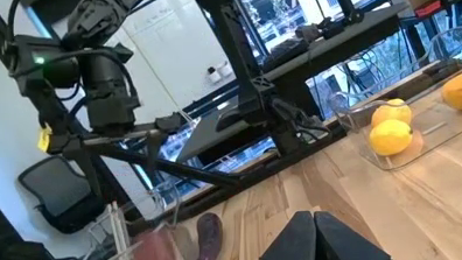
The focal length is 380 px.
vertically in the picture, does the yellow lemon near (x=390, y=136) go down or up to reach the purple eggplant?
Down
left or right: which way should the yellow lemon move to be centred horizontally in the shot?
Left
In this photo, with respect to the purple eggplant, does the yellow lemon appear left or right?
Right
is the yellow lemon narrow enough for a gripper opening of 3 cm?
No
